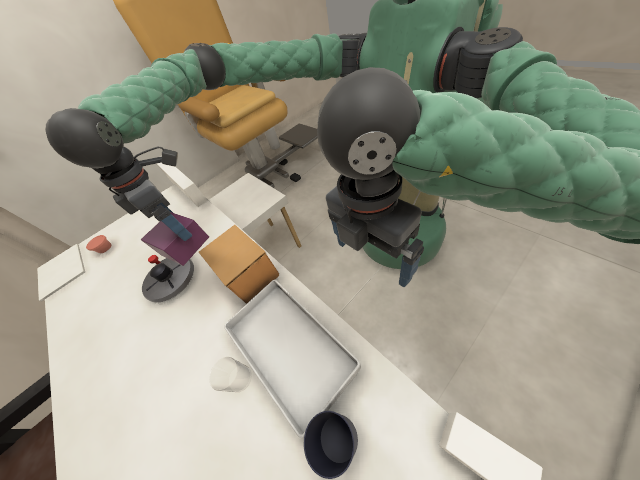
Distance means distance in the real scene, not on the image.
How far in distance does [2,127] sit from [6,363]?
1.454 metres

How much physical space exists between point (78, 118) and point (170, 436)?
641mm

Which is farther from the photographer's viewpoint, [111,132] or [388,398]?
[388,398]

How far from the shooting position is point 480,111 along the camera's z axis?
0.619 feet

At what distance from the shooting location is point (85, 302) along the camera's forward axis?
0.810 m

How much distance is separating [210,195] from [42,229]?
49.43 inches

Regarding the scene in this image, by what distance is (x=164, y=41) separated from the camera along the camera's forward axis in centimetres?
145.6

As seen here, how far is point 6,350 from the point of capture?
1.173 metres

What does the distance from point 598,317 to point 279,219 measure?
195.0cm

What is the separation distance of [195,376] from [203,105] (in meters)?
1.520

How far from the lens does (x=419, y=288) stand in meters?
1.359

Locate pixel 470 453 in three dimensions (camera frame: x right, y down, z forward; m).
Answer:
(0.242, 0.343, 0.372)

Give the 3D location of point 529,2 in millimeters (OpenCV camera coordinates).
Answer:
(2283, -2588, 2522)

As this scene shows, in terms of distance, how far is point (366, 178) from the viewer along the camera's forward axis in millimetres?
208

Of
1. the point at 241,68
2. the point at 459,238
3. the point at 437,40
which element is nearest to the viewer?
the point at 437,40

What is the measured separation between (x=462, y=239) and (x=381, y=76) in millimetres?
1598

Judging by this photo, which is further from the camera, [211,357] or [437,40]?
[437,40]

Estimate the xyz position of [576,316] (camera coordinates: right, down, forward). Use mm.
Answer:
(1245, 371, 1124)

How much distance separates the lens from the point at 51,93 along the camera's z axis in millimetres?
1547

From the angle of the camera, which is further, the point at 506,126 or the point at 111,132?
the point at 111,132

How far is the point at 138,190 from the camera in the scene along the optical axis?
16.46 inches

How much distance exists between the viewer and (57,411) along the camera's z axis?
0.598 m

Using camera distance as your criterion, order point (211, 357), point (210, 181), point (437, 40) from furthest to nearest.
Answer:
1. point (210, 181)
2. point (437, 40)
3. point (211, 357)
